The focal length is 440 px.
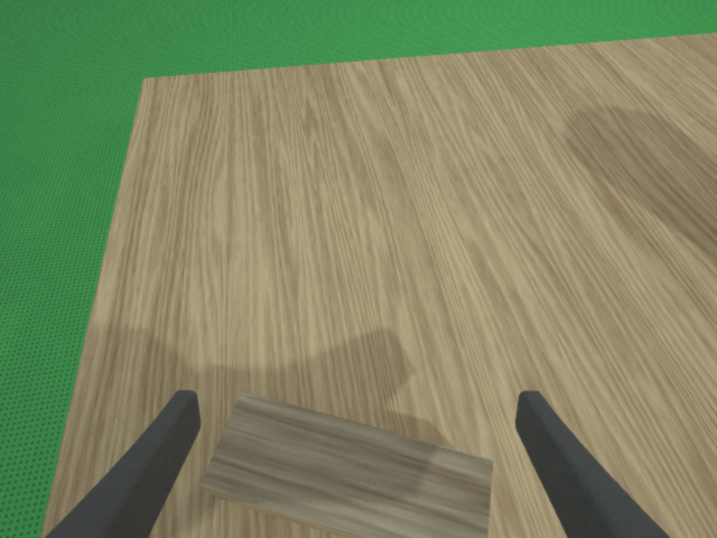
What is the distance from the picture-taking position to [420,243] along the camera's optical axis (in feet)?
0.797

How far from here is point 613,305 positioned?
0.220 meters

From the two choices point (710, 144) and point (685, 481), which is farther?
point (710, 144)

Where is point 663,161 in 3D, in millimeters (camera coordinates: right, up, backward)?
(202, 71, -288)

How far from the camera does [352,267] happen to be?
232mm

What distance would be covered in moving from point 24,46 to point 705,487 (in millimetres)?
2278

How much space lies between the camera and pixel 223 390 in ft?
0.626

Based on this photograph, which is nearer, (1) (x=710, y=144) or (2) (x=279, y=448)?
(2) (x=279, y=448)

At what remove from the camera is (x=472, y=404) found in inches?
7.41

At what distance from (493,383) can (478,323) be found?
0.031 metres

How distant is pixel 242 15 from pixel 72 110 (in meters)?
0.837

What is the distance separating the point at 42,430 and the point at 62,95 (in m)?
1.187

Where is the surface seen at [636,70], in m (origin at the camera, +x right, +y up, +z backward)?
(0.229, 0.163, -0.359)

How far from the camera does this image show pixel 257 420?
16.1 centimetres

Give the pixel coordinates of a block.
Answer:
[346, 475]

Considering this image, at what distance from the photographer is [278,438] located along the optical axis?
15.7 centimetres

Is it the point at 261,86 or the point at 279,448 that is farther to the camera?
the point at 261,86

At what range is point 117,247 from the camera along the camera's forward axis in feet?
0.784
